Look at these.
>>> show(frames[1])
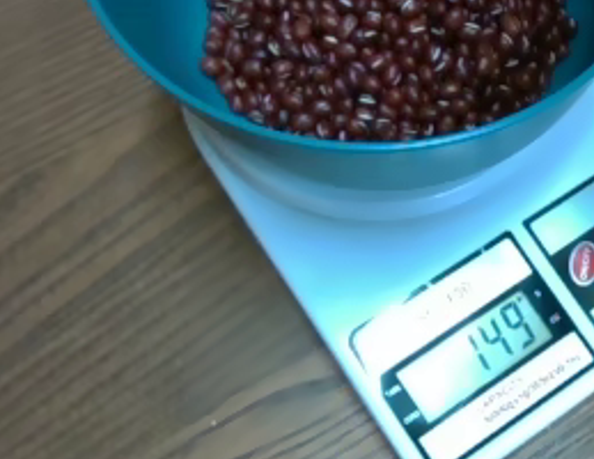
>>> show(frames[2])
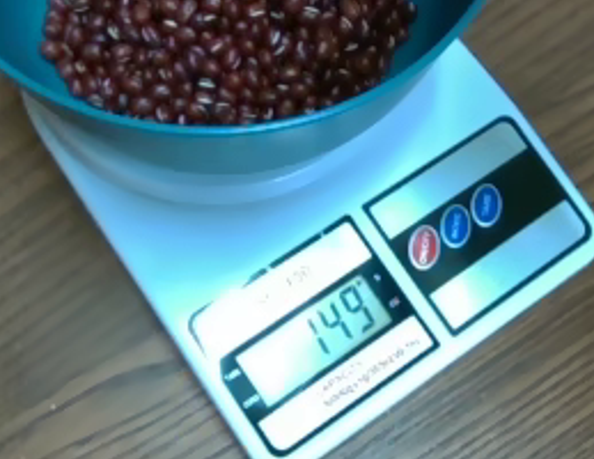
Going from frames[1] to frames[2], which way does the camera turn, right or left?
right
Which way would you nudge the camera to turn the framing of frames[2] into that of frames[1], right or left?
left
